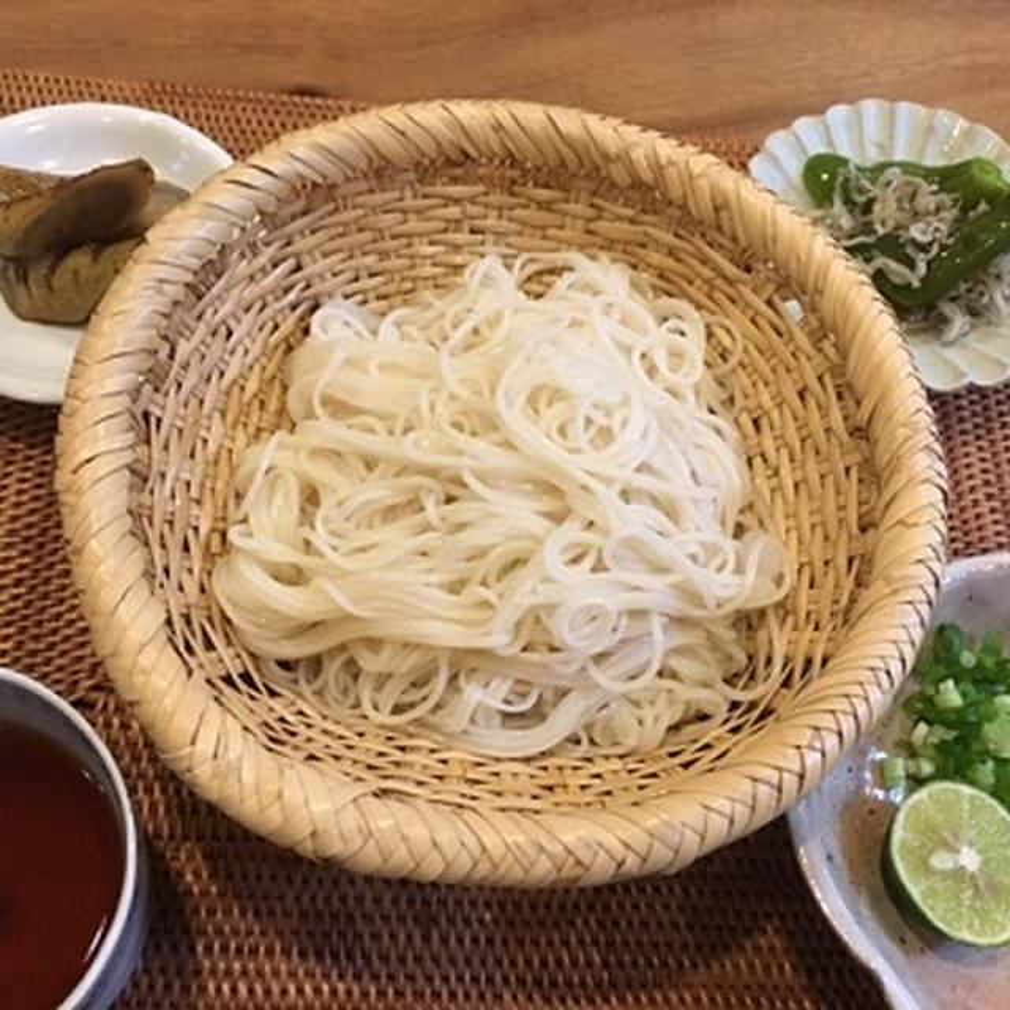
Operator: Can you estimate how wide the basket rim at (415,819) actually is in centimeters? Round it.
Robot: About 22 centimeters.
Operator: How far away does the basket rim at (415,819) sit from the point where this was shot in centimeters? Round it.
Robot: About 54 centimeters.
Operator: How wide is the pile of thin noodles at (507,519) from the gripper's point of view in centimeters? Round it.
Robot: About 15 centimeters.
